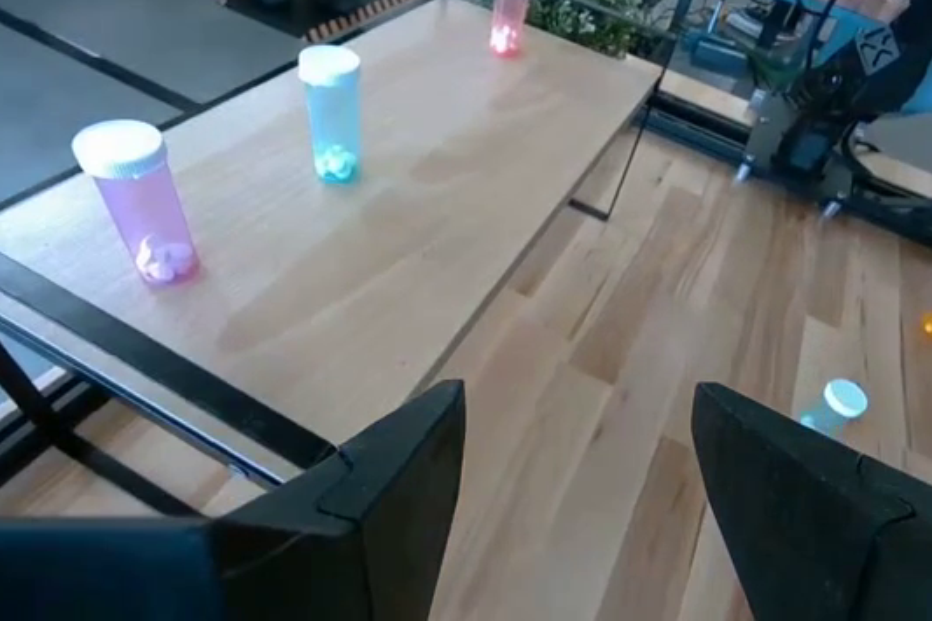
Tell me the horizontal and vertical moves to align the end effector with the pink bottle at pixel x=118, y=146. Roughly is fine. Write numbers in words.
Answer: left fifteen centimetres, up four centimetres
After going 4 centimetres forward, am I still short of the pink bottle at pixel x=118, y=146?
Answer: yep
